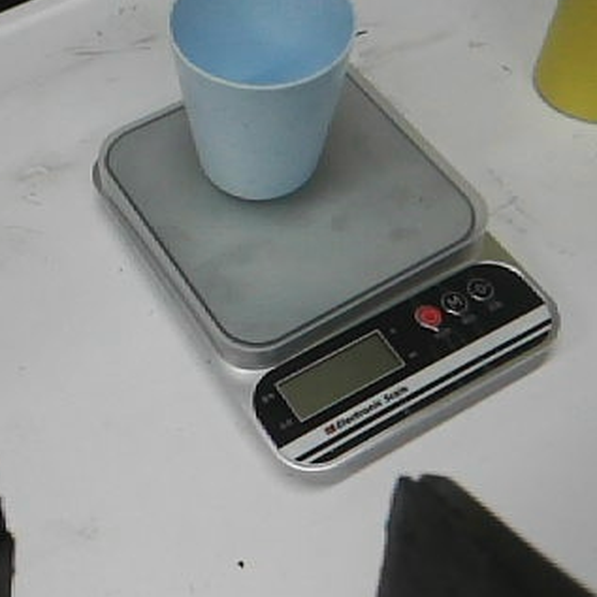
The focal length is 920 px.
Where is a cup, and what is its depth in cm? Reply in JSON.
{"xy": [258, 27], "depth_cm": 40.3}
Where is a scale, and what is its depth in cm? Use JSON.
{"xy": [358, 306], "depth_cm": 40.1}
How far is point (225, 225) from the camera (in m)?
0.419
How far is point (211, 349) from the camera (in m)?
0.405
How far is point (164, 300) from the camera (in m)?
0.445
